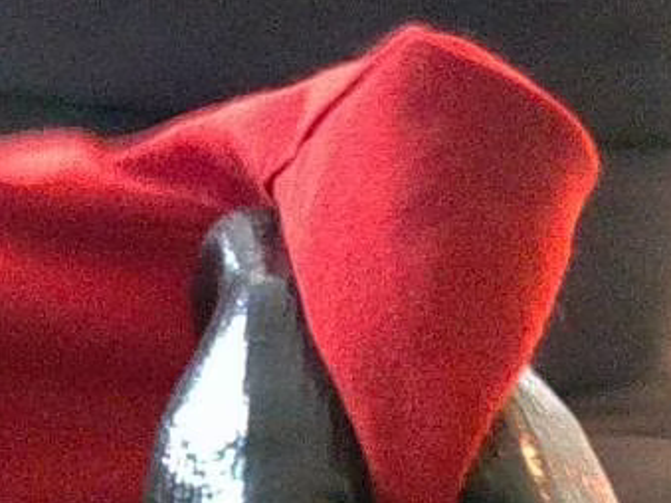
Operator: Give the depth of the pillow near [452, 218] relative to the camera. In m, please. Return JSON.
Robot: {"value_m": 0.063}
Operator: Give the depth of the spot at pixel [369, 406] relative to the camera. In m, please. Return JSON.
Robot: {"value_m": 0.058}
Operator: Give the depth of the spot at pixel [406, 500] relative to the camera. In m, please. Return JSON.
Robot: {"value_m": 0.057}
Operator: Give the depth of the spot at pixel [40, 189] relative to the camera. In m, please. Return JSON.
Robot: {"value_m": 0.106}
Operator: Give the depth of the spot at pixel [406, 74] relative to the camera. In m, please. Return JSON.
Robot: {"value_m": 0.070}
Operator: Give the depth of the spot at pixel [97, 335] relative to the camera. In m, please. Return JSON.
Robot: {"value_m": 0.102}
